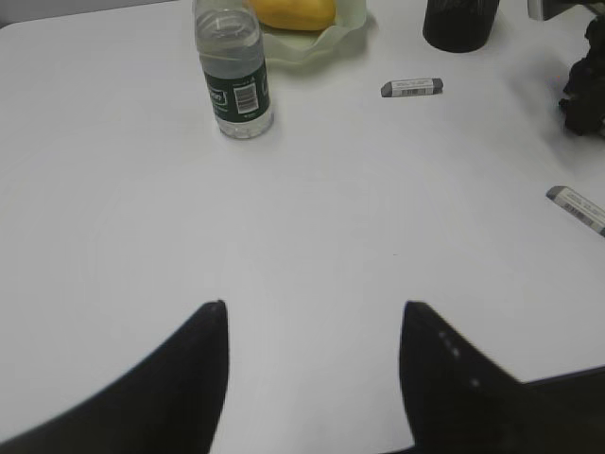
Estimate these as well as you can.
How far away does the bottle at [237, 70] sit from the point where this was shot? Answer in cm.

The camera is 41.8 centimeters from the bottle at [237, 70].

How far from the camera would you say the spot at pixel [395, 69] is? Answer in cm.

Roughly 53.8 centimeters from the viewpoint.

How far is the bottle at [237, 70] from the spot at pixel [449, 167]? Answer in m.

Just about 0.218 meters.

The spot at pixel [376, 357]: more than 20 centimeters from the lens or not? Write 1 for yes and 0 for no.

1

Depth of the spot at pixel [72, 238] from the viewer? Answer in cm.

Looks like 41.9 centimeters.

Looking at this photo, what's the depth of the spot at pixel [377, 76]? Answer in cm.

Estimated at 53.2 centimeters.

